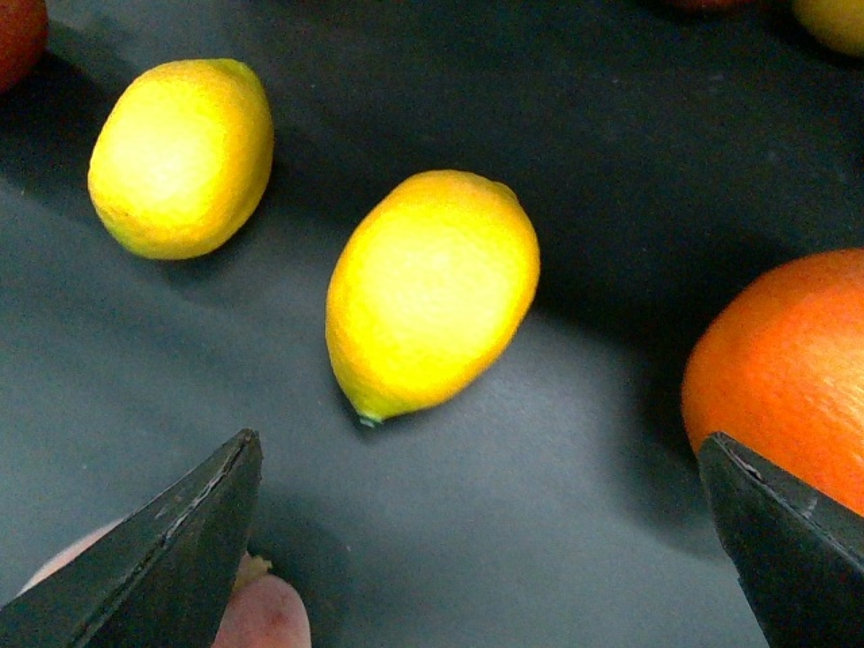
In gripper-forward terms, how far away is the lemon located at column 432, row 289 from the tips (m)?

0.061

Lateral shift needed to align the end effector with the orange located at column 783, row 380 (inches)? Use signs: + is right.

3.2

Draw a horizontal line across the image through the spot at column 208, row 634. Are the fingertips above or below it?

above

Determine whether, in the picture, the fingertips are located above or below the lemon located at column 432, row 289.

below

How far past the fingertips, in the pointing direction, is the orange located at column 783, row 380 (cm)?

3.6

